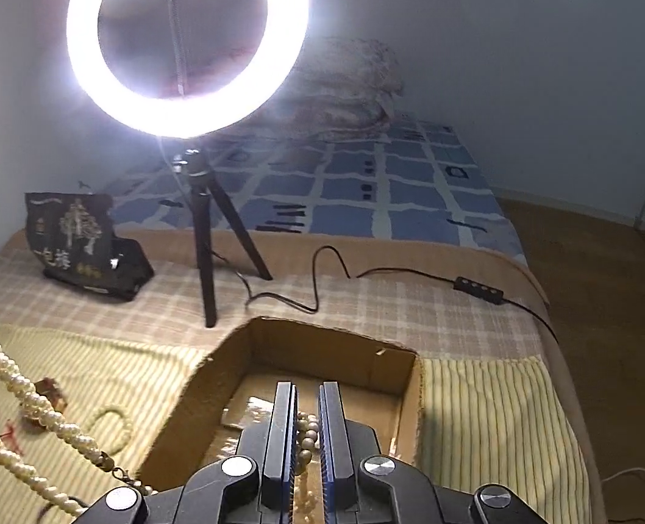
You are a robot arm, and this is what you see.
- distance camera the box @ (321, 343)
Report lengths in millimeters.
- 332 mm
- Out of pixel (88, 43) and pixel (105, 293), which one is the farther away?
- Pixel (105, 293)
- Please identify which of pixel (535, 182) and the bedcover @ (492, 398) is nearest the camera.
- The bedcover @ (492, 398)
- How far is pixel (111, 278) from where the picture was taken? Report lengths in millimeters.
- 439 mm
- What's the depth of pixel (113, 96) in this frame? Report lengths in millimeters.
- 334 mm
